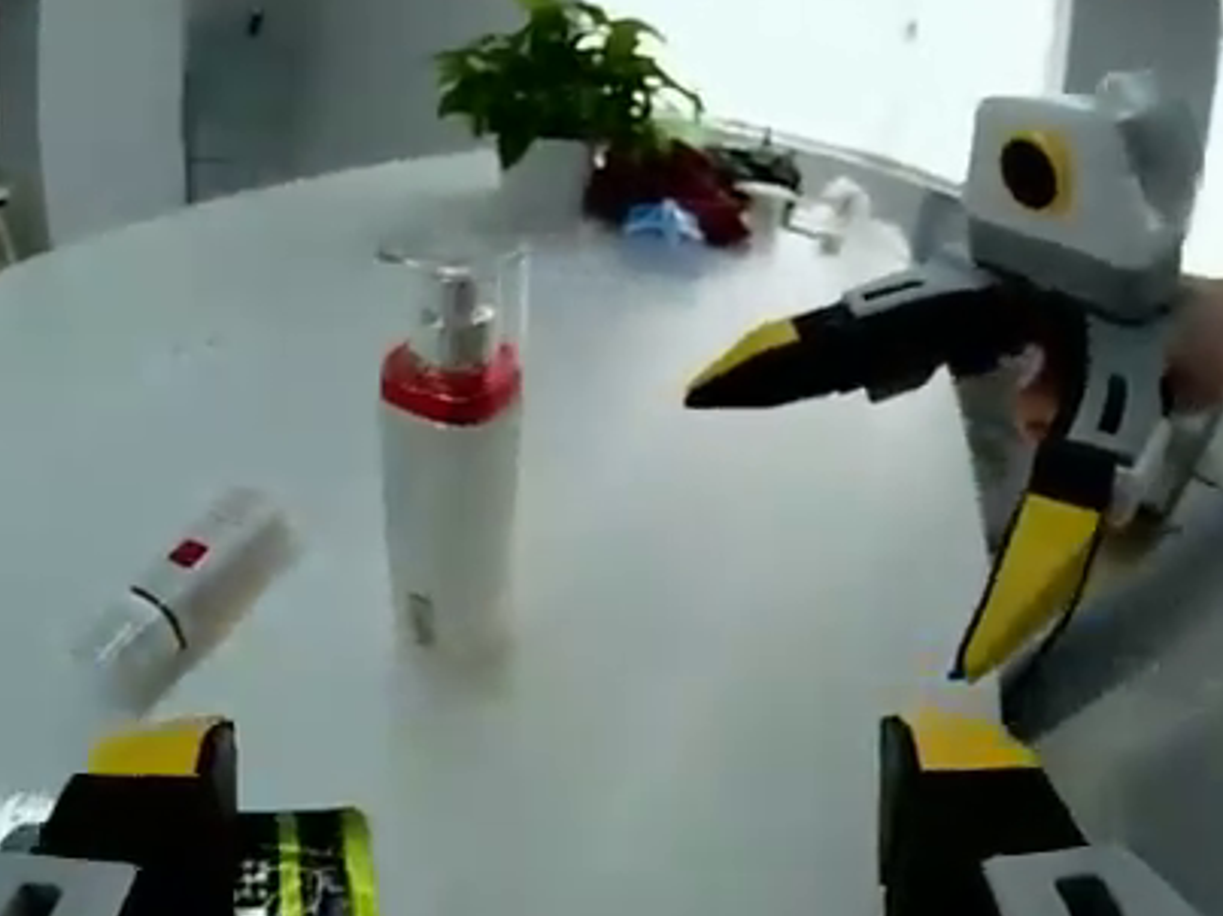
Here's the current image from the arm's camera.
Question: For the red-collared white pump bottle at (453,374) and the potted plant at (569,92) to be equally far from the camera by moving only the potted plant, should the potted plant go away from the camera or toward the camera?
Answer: Toward the camera

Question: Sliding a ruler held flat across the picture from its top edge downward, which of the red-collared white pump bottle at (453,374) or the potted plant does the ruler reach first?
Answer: The potted plant

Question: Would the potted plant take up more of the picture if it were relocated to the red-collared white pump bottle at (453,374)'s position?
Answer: Yes

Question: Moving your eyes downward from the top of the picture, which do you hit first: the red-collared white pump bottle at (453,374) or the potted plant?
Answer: The potted plant

